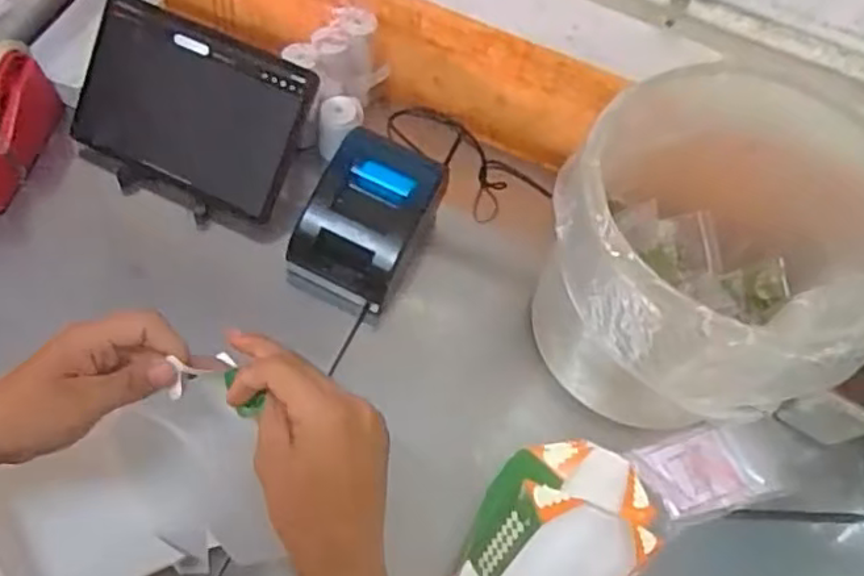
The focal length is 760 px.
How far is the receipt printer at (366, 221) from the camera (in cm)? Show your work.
Edge pixels: (399, 143), (329, 296)
Real size ≈ 17.5 cm
Size in the image = sqrt((399 - 329)^2 + (296 - 143)^2) = 168 px
Depth = focal length * real size / size in the image = 760 * 17.5 / 168 = 79.2 cm
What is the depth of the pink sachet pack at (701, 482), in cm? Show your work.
Edge pixels: (652, 494), (765, 456)
Real size ≈ 10.9 cm
Size in the image = sqrt((765 - 652)^2 + (494 - 456)^2) = 119 px
Depth = focal length * real size / size in the image = 760 * 10.9 / 119 = 69.6 cm
